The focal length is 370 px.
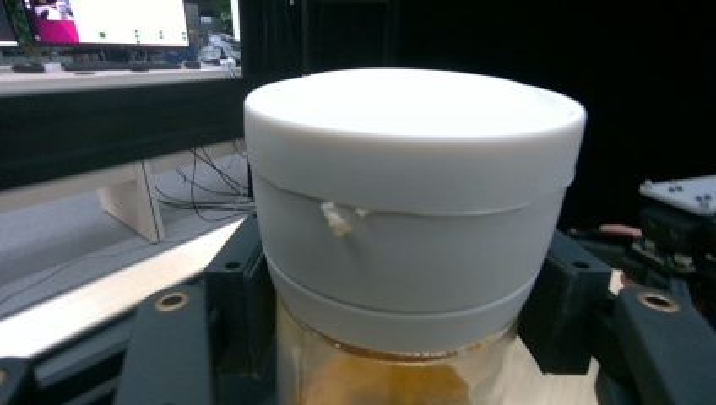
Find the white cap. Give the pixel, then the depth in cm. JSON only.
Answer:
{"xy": [414, 159], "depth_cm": 4.3}

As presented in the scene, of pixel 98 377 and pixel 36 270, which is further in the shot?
pixel 36 270

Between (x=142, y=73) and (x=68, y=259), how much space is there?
883 millimetres

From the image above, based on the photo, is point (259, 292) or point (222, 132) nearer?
point (259, 292)

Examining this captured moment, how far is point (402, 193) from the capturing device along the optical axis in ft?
0.148

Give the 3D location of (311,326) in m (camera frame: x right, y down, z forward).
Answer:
(-0.008, 0.021, 0.061)

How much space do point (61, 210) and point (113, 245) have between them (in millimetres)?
615

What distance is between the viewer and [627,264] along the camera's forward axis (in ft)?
1.006

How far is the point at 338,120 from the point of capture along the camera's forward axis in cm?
4.8

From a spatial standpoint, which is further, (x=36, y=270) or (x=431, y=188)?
(x=36, y=270)

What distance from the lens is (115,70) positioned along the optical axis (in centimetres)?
165.6

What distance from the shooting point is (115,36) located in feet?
5.570

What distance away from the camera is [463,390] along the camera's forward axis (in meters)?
0.065

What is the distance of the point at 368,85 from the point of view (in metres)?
0.072

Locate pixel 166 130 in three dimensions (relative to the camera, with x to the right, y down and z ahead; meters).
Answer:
(-0.180, -0.068, 0.343)

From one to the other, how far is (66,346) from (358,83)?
0.400 meters

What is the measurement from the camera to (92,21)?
1.631m

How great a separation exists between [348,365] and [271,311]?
26 mm
